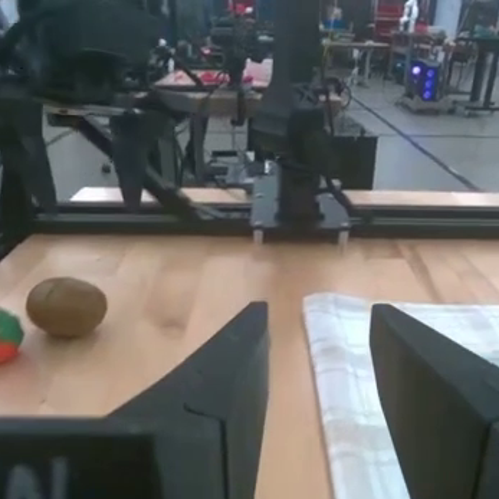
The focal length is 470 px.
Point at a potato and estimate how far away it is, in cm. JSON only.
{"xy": [66, 302], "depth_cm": 38.5}
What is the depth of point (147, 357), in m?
0.381
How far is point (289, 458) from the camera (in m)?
0.296
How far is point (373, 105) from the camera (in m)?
5.188
